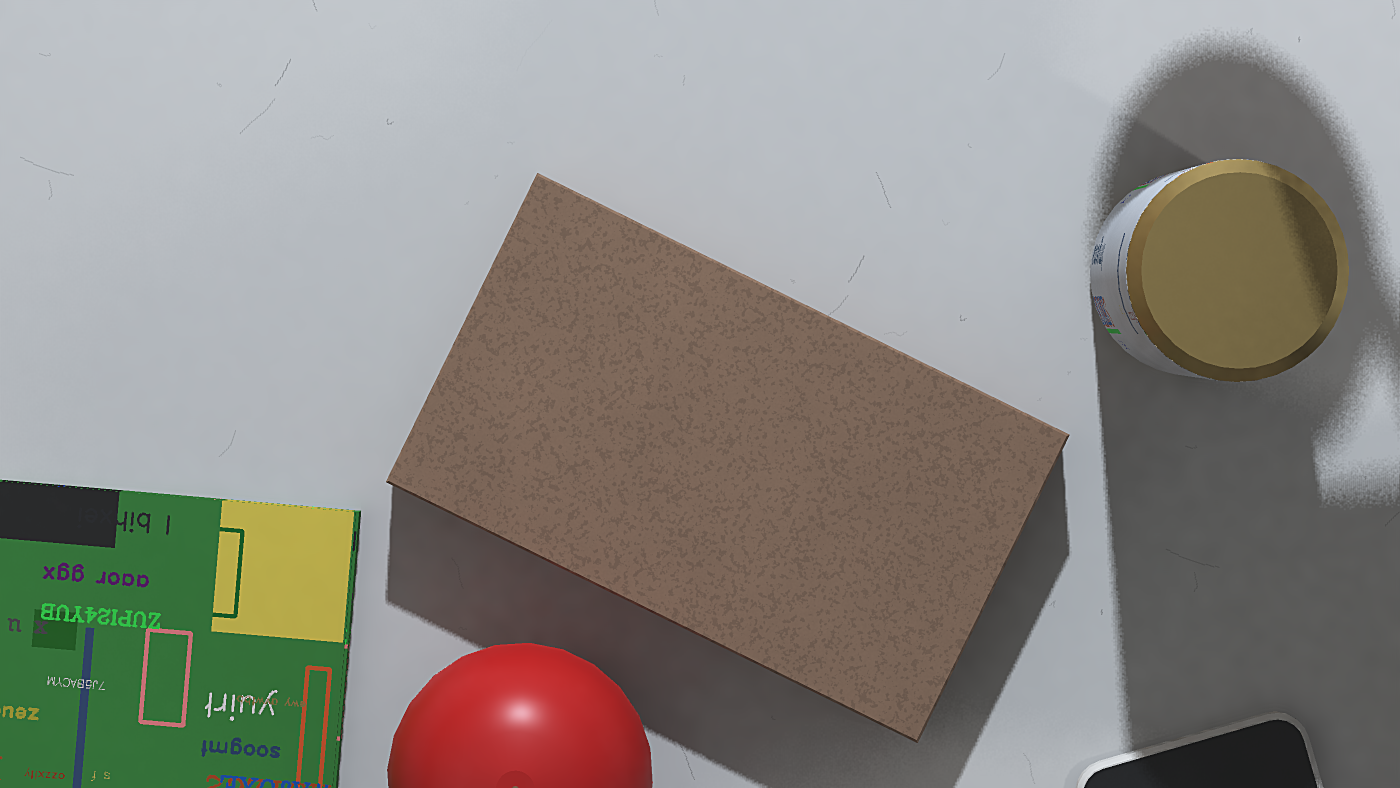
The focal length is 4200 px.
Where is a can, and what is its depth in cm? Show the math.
Location: (1221, 271)
Edge pixels: (1219, 160), (1219, 380)
Size in the image = 380 − 160 = 220 px
Actual size ≈ 6.5 cm
Depth = focal length × actual size / size in the image = 4200 × 6.5 / 220 = 124.1 cm
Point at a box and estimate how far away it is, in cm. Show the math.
Location: (727, 458)
Edge pixels: (461, 327), (993, 589)
Size in the image = √((993 − 461)² + (589 − 327)²) = 593 px
Actual size ≈ 18.8 cm
Depth = focal length × actual size / size in the image = 4200 × 18.8 / 593 = 133.2 cm
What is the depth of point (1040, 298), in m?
1.36
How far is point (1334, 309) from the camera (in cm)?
124.1
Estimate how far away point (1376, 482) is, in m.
1.36
